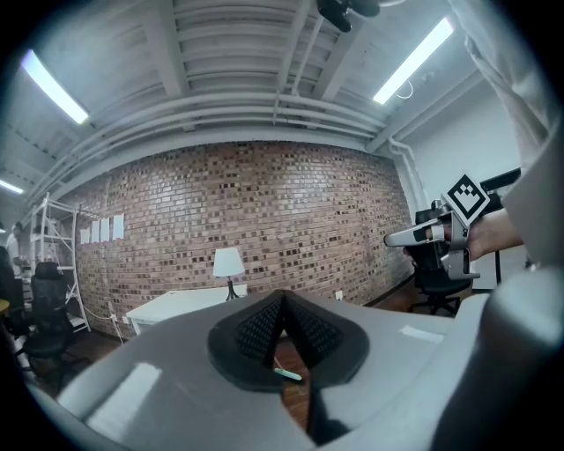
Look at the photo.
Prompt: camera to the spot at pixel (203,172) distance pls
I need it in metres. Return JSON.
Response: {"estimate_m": 1.298}

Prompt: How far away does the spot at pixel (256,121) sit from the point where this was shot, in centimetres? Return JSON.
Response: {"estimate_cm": 153.3}

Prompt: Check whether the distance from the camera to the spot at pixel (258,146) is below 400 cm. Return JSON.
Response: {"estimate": true}

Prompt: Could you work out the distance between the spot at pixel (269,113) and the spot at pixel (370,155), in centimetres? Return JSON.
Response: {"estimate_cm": 185.0}

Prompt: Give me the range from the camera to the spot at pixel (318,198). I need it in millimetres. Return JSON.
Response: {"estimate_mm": 1533}

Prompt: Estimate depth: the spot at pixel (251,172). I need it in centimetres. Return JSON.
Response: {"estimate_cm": 141.5}

